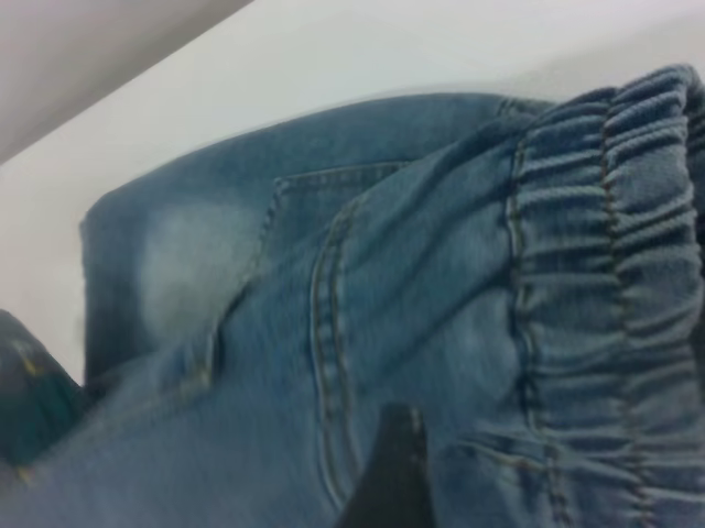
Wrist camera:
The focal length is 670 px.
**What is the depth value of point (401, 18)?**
Approximately 35 cm.

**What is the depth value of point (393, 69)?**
Approximately 35 cm.

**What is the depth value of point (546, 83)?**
Approximately 28 cm.

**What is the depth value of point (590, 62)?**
Approximately 27 cm.

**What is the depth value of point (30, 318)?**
Approximately 66 cm.

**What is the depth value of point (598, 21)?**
Approximately 27 cm.

